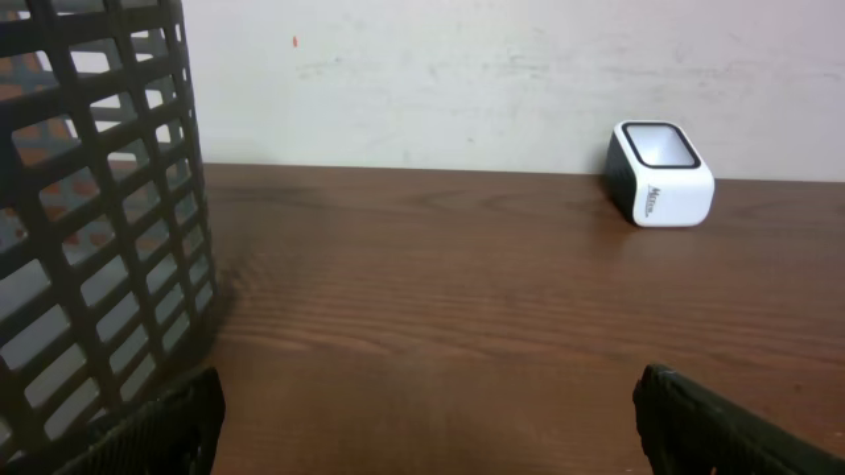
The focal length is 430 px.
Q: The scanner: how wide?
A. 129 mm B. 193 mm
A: A
